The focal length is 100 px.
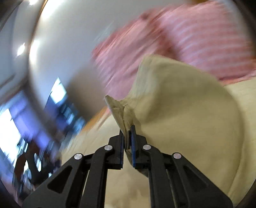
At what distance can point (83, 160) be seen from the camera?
6.1 cm

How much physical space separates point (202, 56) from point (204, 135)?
0.337 metres

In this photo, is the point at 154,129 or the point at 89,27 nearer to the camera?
the point at 154,129

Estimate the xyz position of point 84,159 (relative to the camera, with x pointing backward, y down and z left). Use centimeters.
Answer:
(-6.2, 4.3, 3.4)

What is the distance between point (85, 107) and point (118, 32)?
34.11 inches

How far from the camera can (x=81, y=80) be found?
870mm

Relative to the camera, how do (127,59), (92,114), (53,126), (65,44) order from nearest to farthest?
1. (127,59)
2. (65,44)
3. (92,114)
4. (53,126)

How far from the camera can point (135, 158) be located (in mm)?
66

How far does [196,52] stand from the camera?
0.269 meters

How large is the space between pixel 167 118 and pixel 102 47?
0.655 meters

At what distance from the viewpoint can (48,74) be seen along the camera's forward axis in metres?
1.126

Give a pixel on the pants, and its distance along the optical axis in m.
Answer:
(184, 112), 0.125 m

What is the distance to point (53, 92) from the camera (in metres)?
1.087

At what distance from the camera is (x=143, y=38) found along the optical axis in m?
0.399

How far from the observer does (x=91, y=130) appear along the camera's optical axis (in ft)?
1.637

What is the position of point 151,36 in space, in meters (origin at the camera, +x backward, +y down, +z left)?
(-0.384, -0.329, -0.113)

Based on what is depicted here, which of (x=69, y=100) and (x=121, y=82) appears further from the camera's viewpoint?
(x=69, y=100)

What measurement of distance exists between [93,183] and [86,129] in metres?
0.598
